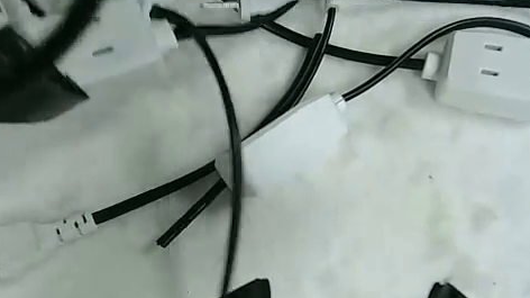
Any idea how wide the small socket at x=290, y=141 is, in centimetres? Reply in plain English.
Width-wise, the small socket at x=290, y=141 comes in at 2.4 centimeters.
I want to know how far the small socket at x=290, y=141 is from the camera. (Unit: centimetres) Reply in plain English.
The range from the camera to the small socket at x=290, y=141 is 19.0 centimeters.
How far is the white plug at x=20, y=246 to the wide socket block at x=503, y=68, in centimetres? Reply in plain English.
The vector from the white plug at x=20, y=246 to the wide socket block at x=503, y=68 has a length of 20.7 centimeters.
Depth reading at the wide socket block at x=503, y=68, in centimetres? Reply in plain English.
Looking through the camera, the wide socket block at x=503, y=68 is about 20.7 centimeters away.
